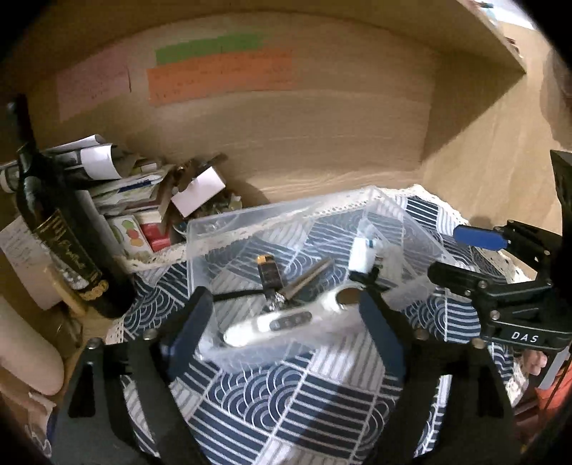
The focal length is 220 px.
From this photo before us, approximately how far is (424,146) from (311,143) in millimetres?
279

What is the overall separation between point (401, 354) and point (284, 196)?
1.158 ft

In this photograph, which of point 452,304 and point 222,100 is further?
point 222,100

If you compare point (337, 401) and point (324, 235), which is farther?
point (324, 235)

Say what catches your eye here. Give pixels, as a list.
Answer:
- clear plastic bin [229, 222]

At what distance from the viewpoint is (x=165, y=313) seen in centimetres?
21.3

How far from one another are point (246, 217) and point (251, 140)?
0.441 ft

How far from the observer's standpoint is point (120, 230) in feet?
0.70

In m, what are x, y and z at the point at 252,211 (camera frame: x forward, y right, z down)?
(0.255, -0.039, -0.022)

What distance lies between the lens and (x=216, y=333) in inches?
7.82

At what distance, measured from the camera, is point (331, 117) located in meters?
0.32

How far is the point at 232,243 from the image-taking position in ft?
0.95

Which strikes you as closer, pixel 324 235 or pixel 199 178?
pixel 199 178

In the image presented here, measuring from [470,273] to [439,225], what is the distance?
0.931 feet

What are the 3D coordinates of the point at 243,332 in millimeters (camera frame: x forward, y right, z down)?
(190, -39, 96)

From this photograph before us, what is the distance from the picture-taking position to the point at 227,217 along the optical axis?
0.816ft

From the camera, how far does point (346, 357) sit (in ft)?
0.61

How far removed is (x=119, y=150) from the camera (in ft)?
0.75
